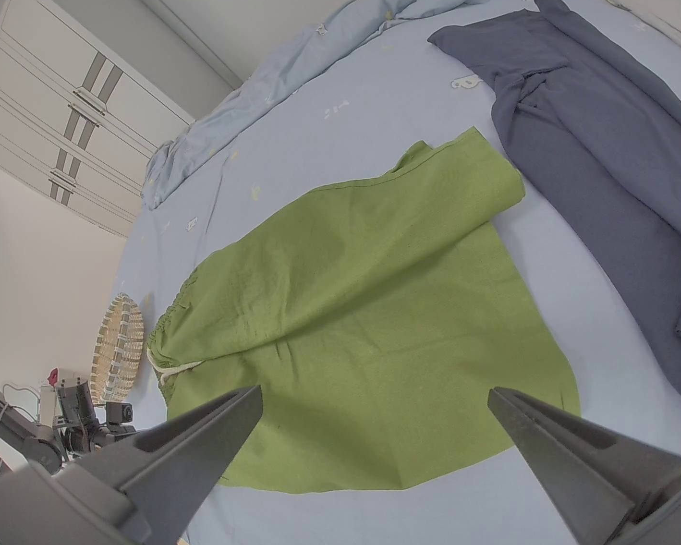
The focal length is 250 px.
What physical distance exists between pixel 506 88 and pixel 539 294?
9.16 inches

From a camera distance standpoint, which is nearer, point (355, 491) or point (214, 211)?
point (355, 491)

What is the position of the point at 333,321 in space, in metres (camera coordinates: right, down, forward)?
(-0.007, 0.044, 0.221)

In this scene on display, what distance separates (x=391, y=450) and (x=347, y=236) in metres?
0.178

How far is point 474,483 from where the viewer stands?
12.1 cm

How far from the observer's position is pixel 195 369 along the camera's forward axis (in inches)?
11.50

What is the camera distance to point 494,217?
7.12 inches

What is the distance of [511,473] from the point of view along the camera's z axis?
4.40 inches

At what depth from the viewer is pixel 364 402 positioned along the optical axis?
18.1cm

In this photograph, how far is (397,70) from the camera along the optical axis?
0.346 m

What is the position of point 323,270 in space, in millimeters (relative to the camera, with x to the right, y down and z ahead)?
(-15, -2, 217)

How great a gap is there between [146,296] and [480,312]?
2.366ft

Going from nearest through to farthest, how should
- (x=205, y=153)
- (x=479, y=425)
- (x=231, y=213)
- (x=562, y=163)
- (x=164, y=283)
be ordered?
(x=479, y=425) < (x=562, y=163) < (x=231, y=213) < (x=164, y=283) < (x=205, y=153)

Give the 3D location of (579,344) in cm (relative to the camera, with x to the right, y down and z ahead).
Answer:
(15.7, 4.9, 11.7)

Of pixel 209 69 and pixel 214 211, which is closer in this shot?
pixel 214 211

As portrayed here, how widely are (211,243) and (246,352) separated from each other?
0.250 meters

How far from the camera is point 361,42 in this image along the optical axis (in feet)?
1.547

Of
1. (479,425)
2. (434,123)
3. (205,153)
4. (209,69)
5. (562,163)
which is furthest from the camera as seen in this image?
(209,69)

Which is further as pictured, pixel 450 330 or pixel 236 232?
pixel 236 232

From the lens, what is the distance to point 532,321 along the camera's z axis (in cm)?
13.6

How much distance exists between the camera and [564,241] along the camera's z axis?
0.143m

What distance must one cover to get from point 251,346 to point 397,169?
0.787ft

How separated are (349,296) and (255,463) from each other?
0.175 metres
